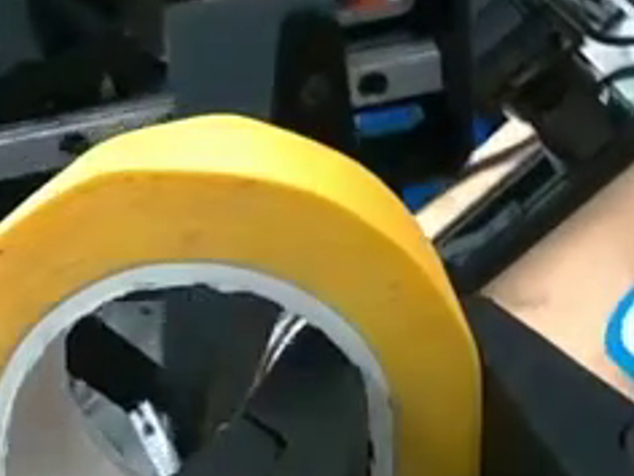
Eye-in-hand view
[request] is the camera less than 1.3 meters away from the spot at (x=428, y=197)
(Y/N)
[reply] Y.
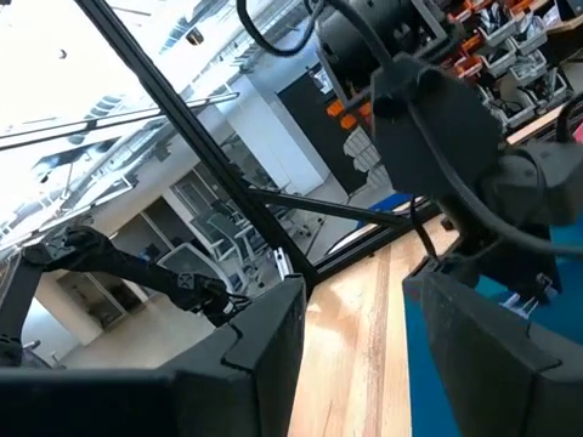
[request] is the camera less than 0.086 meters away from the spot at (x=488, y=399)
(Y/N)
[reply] Y.
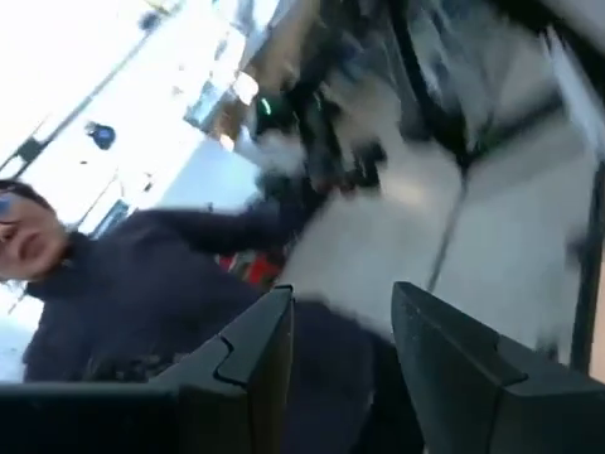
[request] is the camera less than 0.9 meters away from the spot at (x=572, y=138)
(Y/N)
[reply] Y.
